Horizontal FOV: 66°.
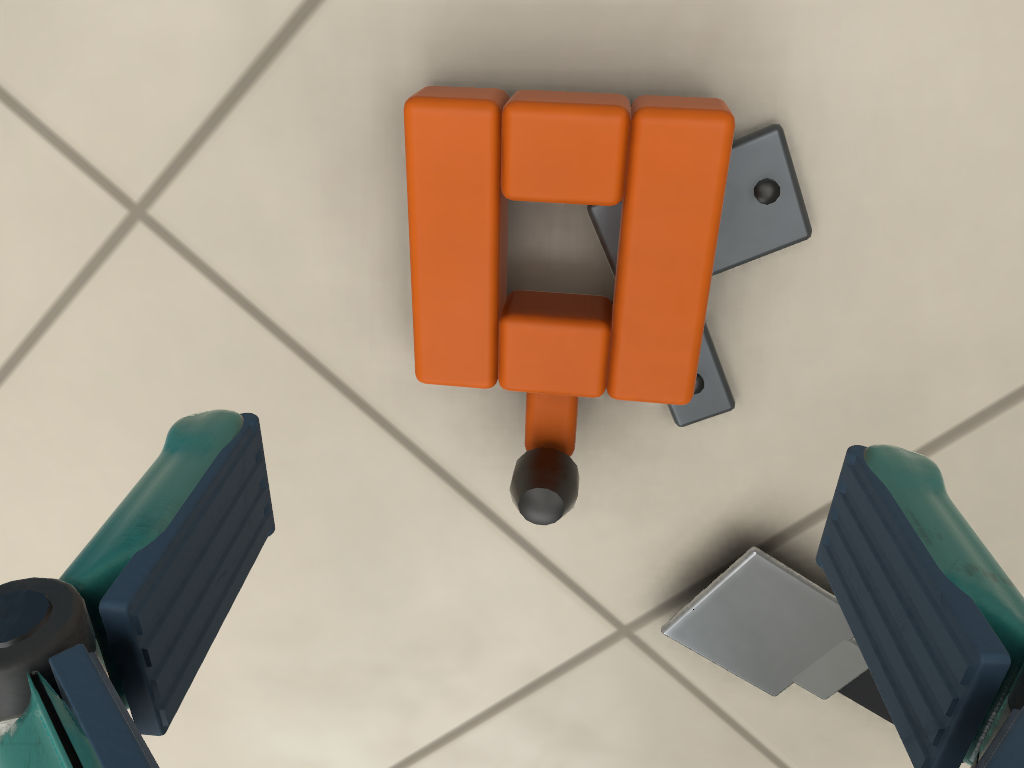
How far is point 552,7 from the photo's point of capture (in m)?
0.178

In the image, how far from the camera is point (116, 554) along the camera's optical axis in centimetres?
9.9

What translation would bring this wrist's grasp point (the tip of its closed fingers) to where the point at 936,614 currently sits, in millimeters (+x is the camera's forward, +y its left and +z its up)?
(-37, -47, -11)

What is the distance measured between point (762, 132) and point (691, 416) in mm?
79

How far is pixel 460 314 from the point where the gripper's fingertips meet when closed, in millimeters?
70

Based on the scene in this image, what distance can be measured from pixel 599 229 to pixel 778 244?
0.045m

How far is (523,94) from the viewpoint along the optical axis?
17.6cm

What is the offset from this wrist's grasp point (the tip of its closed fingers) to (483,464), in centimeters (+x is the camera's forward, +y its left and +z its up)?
(10.5, 1.5, -0.7)

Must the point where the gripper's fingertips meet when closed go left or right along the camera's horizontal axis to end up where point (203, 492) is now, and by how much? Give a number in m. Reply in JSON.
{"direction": "left", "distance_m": 0.050}

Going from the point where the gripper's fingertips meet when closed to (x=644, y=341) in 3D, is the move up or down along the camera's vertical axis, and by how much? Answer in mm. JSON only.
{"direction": "up", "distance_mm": 28}

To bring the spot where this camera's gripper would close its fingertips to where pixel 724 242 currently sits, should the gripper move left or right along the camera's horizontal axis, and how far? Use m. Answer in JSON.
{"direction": "right", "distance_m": 0.048}

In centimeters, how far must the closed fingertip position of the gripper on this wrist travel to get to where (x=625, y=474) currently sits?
10.9

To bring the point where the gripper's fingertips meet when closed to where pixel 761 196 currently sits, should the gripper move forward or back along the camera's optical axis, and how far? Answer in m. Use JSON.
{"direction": "forward", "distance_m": 0.054}

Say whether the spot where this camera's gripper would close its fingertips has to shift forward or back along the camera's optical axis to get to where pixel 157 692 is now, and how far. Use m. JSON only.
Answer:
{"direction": "back", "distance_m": 0.035}

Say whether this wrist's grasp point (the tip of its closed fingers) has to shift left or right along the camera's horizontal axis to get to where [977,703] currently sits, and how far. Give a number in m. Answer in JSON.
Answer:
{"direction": "right", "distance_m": 0.049}

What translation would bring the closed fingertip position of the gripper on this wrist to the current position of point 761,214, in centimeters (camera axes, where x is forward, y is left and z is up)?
(5.9, -5.6, 5.9)

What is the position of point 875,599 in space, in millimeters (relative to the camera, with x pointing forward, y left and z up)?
(115, -53, -32)

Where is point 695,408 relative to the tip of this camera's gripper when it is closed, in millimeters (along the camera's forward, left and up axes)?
(87, -46, 10)

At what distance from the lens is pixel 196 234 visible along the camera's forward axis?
0.685 feet
